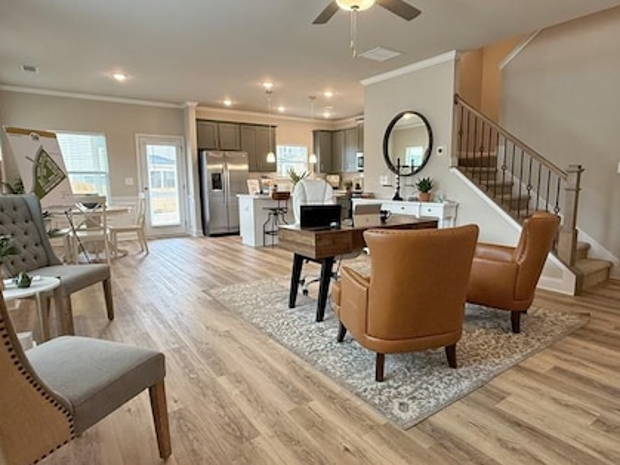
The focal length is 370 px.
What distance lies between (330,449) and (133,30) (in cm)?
433

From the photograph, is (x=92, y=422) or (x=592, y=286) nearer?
(x=92, y=422)

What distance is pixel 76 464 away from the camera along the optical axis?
1.66m

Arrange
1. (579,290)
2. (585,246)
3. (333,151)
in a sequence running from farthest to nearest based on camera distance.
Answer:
(333,151)
(585,246)
(579,290)

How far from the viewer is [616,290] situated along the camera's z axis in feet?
12.1

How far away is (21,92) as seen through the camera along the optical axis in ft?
21.8

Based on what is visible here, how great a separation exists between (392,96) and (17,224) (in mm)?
4719

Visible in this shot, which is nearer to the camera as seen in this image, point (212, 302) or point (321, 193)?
point (212, 302)

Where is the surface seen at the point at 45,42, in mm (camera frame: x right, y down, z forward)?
(-2959, -2150, 4484)

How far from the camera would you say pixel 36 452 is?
3.79 ft

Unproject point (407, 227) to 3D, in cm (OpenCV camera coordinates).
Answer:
(89, -5, 327)

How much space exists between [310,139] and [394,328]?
26.7 ft

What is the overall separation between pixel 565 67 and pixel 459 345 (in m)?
4.05

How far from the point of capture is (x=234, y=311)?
3.43 metres

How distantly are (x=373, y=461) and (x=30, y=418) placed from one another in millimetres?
1232

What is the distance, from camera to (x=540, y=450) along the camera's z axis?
1558 millimetres

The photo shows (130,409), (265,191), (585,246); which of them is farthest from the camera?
(265,191)

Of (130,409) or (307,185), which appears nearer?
(130,409)

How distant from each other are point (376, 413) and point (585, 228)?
412 centimetres

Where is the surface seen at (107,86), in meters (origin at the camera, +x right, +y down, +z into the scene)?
(-3.32, -2.43, 6.52)

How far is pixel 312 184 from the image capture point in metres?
4.71

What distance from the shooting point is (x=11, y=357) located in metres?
1.09

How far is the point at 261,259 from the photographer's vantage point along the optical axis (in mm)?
5586
